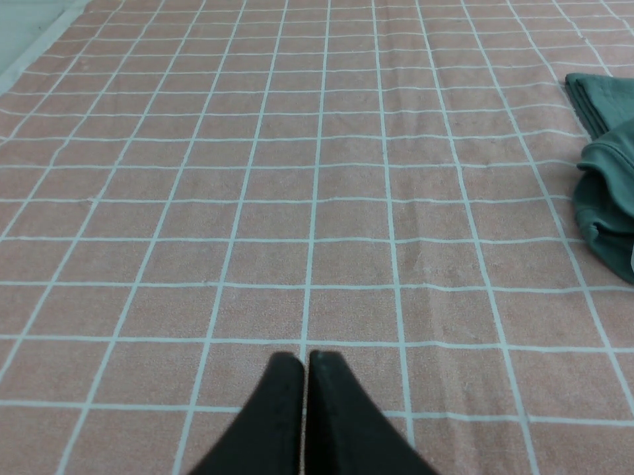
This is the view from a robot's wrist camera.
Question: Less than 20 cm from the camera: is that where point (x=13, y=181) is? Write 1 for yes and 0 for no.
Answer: 0

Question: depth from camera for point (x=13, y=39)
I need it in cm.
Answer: 57.3 cm

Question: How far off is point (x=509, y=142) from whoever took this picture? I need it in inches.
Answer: 16.4 in

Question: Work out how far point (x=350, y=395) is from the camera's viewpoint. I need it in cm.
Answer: 9.5 cm

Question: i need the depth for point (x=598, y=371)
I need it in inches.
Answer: 10.6 in

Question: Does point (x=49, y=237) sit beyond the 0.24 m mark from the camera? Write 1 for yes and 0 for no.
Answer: 1

